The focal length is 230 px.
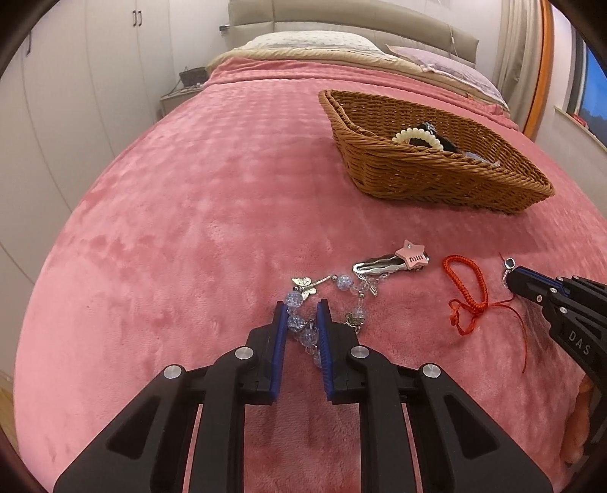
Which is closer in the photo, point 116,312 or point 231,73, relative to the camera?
point 116,312

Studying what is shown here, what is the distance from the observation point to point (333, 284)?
0.450 feet

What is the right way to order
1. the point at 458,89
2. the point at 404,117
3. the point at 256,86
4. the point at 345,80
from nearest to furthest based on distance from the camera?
the point at 404,117 < the point at 256,86 < the point at 345,80 < the point at 458,89

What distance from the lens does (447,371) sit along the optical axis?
100mm

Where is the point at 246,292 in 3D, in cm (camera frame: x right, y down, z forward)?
(-3.3, 2.4, 13.1)

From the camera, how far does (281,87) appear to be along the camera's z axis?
533mm

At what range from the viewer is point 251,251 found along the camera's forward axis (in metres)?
0.15

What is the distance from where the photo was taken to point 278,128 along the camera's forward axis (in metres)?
0.30

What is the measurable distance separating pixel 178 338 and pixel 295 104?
17.52 inches

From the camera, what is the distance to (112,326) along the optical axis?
108 mm

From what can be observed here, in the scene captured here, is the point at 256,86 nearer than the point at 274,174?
No

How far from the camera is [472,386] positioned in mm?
91

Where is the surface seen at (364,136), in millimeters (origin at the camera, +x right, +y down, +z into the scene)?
(40, -74, 135)

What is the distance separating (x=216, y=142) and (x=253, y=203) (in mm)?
155

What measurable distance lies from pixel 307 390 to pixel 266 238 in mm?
101

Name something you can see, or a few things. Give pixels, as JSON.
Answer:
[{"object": "beaded bracelet", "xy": [303, 325]}]

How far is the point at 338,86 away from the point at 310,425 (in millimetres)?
762

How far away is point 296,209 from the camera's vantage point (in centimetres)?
18.0
